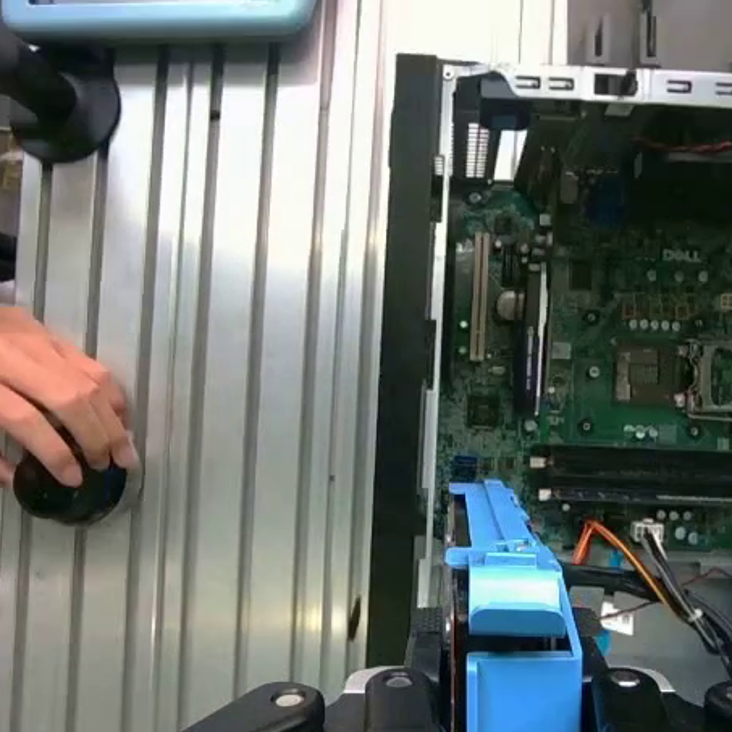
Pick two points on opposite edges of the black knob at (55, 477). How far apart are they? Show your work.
True size ≈ 6.3 cm
Edge pixels: (22, 456), (109, 513)
Size in the image = √((109 − 22)² + (513 − 456)²) = 104 px
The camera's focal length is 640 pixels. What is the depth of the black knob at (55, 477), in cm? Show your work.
Distance from the camera = focal length × true size / size in the image = 640 × 6.3 / 104 = 38.8 cm
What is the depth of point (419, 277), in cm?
28.4
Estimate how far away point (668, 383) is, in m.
0.438
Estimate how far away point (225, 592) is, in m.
0.455
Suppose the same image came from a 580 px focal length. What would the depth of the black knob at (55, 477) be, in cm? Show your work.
Distance from the camera = focal length × true size / size in the image = 580 × 6.3 / 104 = 35.1 cm
